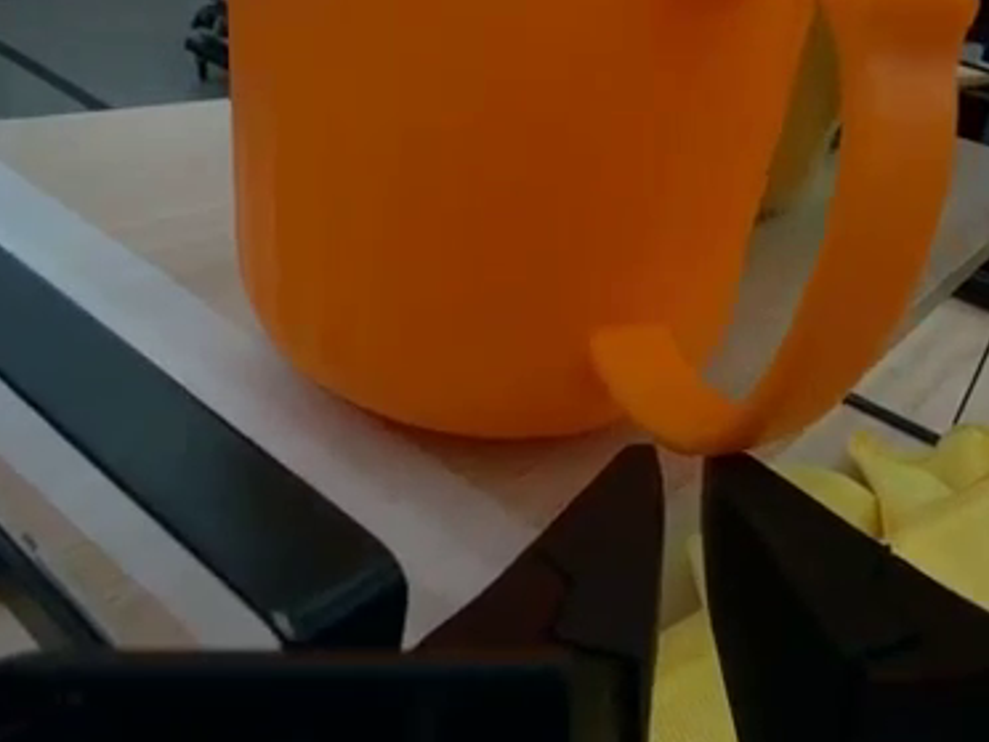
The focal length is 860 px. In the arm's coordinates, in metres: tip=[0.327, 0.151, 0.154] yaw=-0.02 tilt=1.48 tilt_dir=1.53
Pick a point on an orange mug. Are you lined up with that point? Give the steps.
Orange mug: at (519, 17)
Going straight down, the gripper lands at: (696, 495)
Error right in the picture ≈ -0.032 m
Error up in the picture ≈ 0.013 m
Picture right, in the arm's axes = (cos(yaw), sin(yaw)) = (cos(-0.02), sin(-0.02)) = (1.000, -0.020)
Picture up, in the arm's axes = (-sin(yaw), cos(yaw)) = (0.020, 1.000)
Move = error right * picture right + error up * picture up = -0.032 * (1.000, -0.020) + 0.013 * (0.020, 1.000) = (-0.032, 0.014) m
Goal = tip + move = (0.327, 0.151) + (-0.032, 0.014) = (0.295, 0.165) m
Distance to move = sqrt((-0.032)^2 + 0.014^2) = 0.035 m
Lined up (within 0.02 m)? 0.035 >= 0.02, so no
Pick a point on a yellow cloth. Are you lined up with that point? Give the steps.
Yellow cloth: at (958, 519)
Going straight down, the gripper lands at: (696, 495)
Error right in the picture ≈ 0.145 m
Error up in the picture ≈ 0.179 m (measured in the arm's xy plane; from this camera angle, the point appears below the landing spot)
Picture right, in the arm's axes = (cos(yaw), sin(yaw)) = (cos(-0.02), sin(-0.02)) = (1.000, -0.020)
Picture up, in the arm's axes = (-sin(yaw), cos(yaw)) = (0.020, 1.000)
Move = error right * picture right + error up * picture up = 0.145 * (1.000, -0.020) + 0.179 * (0.020, 1.000) = (0.149, 0.176) m
Goal = tip + move = (0.327, 0.151) + (0.149, 0.176) = (0.476, 0.327) m
Distance to move = sqrt(0.149^2 + 0.176^2) = 0.231 m
Lined up (within 0.02 m)? 0.231 >= 0.02, so no
